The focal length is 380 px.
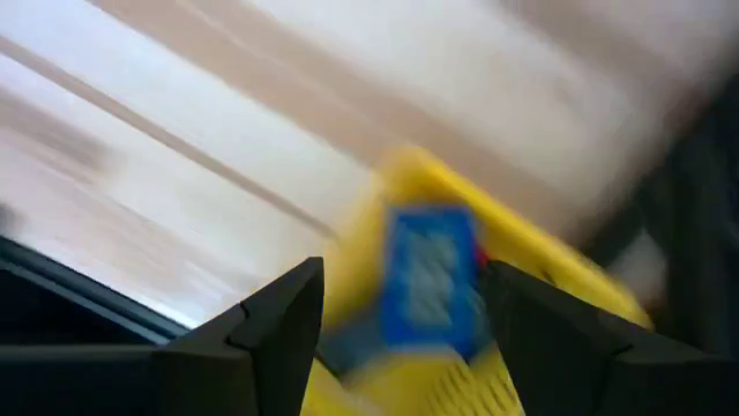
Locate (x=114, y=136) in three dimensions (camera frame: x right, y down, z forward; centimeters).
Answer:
(-13.2, -3.8, 19.2)

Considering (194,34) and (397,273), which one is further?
(194,34)

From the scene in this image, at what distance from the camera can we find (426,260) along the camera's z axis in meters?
0.152

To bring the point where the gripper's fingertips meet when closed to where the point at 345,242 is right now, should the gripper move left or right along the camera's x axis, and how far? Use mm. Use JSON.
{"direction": "left", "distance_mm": 24}

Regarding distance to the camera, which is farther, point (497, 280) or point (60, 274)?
point (60, 274)

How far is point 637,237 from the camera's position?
17.8cm

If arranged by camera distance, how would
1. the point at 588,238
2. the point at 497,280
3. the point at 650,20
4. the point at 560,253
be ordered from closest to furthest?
the point at 497,280 < the point at 560,253 < the point at 650,20 < the point at 588,238

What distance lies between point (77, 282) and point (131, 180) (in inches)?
3.06

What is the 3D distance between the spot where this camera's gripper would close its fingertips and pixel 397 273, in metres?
0.045

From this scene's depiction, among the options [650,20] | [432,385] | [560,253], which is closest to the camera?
[560,253]

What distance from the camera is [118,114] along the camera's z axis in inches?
7.41

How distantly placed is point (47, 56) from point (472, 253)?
8.67 inches

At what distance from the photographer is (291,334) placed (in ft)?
0.245

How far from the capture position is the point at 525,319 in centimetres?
8.2

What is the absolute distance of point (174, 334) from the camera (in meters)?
0.229

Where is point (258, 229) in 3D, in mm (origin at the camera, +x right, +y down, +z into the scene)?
(-61, 11, 204)

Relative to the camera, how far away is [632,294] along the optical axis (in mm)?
184

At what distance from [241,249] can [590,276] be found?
0.555 ft

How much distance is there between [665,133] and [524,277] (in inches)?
5.74

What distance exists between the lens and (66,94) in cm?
18.6

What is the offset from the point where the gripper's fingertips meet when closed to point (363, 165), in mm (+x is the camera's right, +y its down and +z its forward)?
(-14, -41, 81)

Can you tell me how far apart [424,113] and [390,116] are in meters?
0.016

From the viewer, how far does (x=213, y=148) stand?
0.628 ft

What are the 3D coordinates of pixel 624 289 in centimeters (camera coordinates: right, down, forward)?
(12.6, 3.9, 18.4)

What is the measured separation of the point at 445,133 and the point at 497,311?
0.354ft

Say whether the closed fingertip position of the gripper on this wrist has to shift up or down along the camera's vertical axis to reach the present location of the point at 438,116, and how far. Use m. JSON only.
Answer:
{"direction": "up", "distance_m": 0.064}

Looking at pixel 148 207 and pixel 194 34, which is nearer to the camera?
pixel 194 34
